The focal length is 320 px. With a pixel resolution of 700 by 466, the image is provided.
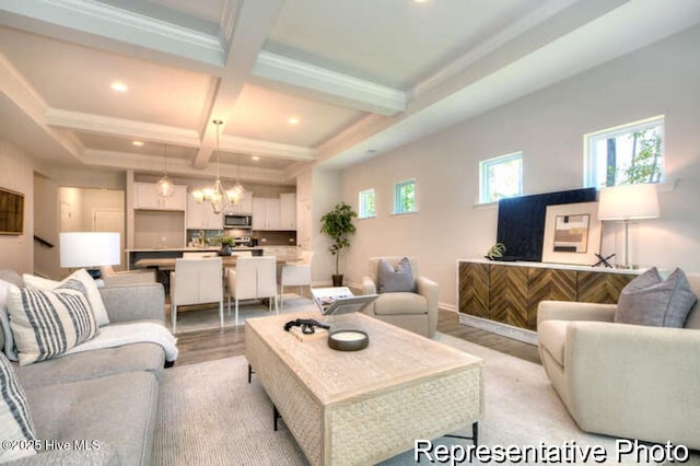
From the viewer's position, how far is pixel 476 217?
14.2 ft

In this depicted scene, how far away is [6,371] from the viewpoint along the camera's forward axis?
866 millimetres

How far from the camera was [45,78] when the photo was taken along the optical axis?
3.64m

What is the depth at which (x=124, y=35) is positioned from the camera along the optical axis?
2699mm

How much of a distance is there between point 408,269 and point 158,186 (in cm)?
413

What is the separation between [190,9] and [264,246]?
6.39 meters

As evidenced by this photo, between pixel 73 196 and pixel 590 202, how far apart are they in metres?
10.7

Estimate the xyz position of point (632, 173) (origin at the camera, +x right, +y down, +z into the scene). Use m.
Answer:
(2.64, -0.56, 2.99)

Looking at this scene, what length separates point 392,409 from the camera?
4.35 feet

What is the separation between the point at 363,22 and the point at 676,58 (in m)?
2.61

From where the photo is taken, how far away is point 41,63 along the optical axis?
335 cm

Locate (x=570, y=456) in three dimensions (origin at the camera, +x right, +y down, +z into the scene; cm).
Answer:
(109, 111, 159)

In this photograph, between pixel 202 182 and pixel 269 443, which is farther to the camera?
pixel 202 182

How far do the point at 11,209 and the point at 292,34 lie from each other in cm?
540

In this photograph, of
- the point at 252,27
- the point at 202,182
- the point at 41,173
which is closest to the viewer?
the point at 252,27

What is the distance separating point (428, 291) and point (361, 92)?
98.4 inches

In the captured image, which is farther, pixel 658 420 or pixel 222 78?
pixel 222 78

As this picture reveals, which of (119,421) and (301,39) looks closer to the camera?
(119,421)

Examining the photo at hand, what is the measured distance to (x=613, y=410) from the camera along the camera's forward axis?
168cm

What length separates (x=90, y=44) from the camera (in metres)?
2.74

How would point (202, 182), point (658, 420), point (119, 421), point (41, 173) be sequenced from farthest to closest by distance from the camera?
point (202, 182), point (41, 173), point (658, 420), point (119, 421)

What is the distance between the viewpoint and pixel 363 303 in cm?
205

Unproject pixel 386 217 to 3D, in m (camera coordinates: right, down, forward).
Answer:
(0.70, -0.30, 6.14)
